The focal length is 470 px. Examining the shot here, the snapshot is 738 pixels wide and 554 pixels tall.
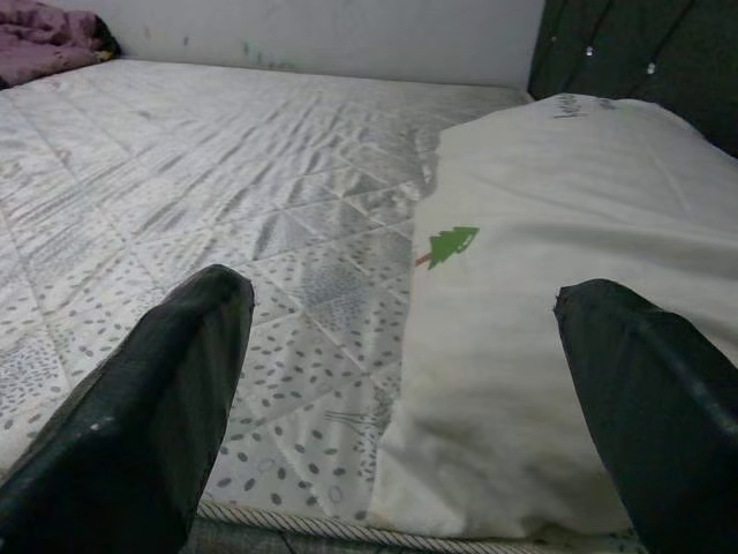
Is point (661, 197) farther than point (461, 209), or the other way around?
point (461, 209)

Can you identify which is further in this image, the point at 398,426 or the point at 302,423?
the point at 302,423

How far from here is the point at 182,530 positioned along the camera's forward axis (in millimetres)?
71

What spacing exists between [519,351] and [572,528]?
0.10 metres

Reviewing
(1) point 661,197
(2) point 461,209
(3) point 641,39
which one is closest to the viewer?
(1) point 661,197

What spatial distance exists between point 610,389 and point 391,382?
0.32 m

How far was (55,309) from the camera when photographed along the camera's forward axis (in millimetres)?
445

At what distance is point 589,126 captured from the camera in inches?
17.62

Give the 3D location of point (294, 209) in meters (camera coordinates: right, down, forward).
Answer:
(-0.104, -0.086, 0.658)

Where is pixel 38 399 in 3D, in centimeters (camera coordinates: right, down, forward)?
(-25.1, 9.8, 35.7)

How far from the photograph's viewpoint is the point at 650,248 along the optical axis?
0.28 metres

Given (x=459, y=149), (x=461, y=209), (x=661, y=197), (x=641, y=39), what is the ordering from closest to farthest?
1. (x=661, y=197)
2. (x=461, y=209)
3. (x=459, y=149)
4. (x=641, y=39)

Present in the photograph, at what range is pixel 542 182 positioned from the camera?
36.9cm

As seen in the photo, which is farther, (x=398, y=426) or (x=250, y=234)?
(x=250, y=234)

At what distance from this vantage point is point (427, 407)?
0.939 feet

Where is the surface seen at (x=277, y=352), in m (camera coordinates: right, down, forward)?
(-0.081, 0.072, 0.414)

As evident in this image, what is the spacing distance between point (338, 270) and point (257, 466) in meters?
0.26

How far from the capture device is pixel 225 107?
106.7 cm

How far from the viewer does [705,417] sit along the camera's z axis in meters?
0.06

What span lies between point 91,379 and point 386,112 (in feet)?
3.72

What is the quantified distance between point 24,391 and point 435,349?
31.8 centimetres

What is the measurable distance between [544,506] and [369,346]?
0.20 m

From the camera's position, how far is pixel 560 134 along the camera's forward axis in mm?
440
